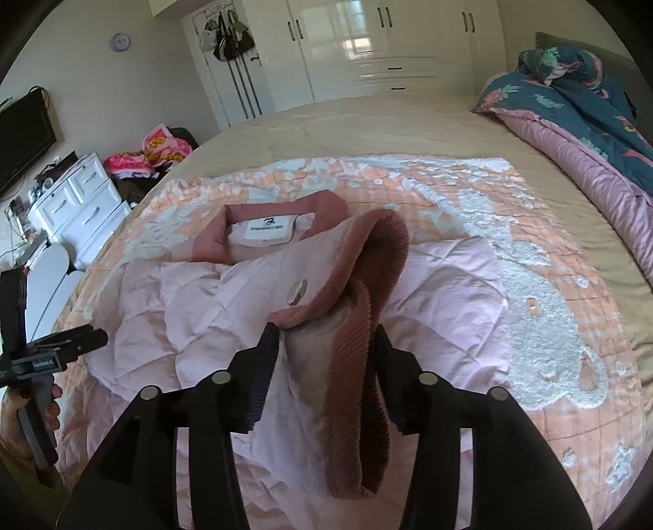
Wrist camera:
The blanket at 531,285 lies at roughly 224 mm from the camera.
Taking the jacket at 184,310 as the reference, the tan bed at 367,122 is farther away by 549 mm.
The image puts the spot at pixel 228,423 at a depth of 61 mm.
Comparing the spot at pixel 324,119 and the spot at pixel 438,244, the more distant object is the spot at pixel 324,119.
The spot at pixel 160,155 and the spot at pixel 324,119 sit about 1569 mm from each other.
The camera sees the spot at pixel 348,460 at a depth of 75 mm.
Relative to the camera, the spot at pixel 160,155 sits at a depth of 1600 mm.
